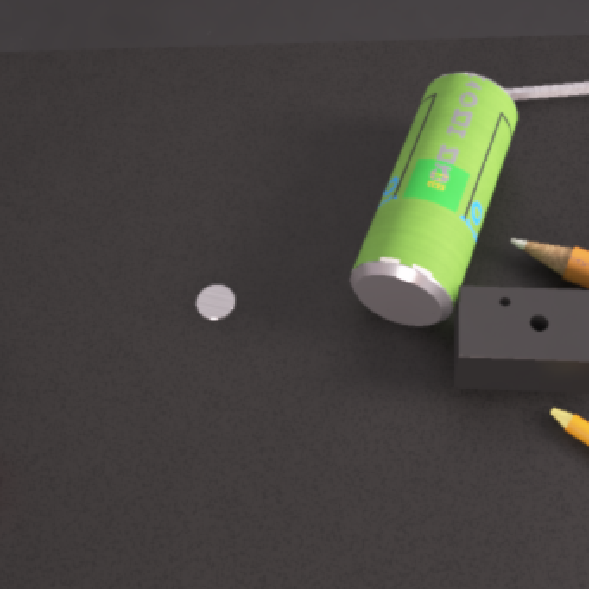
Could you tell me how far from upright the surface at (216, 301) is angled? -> roughly 90°
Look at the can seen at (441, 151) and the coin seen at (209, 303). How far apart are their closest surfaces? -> roughly 65 millimeters
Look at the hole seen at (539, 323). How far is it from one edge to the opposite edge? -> roughly 9 millimeters
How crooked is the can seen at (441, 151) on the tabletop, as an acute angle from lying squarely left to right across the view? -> roughly 69°
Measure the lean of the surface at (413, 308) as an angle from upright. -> roughly 0°
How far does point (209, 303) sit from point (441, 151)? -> roughly 143 millimeters
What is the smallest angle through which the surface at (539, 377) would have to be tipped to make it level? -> roughly 90°
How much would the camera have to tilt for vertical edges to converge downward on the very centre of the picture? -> roughly 31°
